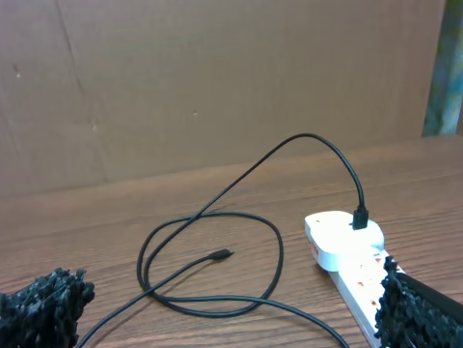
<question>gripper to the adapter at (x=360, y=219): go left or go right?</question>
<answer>right</answer>
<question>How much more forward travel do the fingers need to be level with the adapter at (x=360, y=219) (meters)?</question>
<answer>about 0.193 meters</answer>
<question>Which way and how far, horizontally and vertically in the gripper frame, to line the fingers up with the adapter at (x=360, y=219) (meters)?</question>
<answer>0.124 meters to the right, then 0.101 meters down</answer>
